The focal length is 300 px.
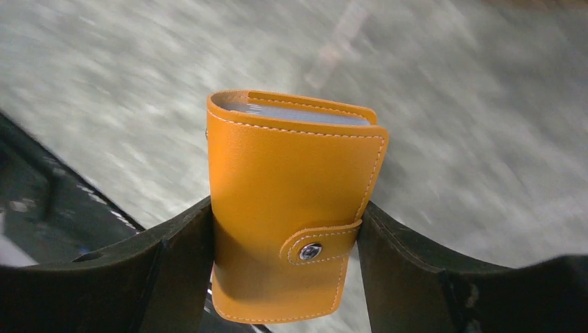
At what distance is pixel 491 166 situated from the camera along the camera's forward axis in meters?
0.145

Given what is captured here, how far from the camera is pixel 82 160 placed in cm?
23.7

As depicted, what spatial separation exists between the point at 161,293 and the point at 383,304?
6.7 cm

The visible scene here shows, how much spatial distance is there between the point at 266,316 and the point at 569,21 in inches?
7.08

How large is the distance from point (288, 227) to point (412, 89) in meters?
0.090

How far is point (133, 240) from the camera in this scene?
3.57 inches

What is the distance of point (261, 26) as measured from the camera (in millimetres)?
159

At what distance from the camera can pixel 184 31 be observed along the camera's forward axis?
0.572 ft

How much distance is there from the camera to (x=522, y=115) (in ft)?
0.441

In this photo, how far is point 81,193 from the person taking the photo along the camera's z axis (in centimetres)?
24.8

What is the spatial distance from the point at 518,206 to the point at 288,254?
0.380 ft

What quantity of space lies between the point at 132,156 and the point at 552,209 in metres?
0.255

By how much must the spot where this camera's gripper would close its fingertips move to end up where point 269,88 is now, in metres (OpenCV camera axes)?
(-0.011, -0.062, 0.019)

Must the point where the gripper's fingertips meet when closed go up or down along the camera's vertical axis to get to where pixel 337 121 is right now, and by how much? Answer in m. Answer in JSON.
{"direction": "up", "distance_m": 0.037}

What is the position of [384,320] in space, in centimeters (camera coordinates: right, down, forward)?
(2.7, 4.9, 9.4)

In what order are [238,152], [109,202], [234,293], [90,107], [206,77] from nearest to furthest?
[238,152]
[234,293]
[206,77]
[90,107]
[109,202]

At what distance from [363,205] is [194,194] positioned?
132mm

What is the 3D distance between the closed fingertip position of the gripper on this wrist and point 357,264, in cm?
7.0

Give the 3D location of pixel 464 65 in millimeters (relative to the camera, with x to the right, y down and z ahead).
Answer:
(75, -45, 136)

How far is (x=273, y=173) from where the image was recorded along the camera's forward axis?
10.6 centimetres

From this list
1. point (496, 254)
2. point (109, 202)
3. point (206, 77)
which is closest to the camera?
point (496, 254)

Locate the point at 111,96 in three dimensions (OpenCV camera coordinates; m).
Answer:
(-0.130, -0.048, 0.207)

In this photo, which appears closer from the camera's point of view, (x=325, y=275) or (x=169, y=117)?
(x=325, y=275)

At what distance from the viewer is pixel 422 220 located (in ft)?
0.538

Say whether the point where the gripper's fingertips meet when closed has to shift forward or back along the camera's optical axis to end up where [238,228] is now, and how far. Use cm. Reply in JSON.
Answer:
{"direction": "back", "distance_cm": 3.1}

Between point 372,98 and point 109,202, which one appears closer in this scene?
point 372,98
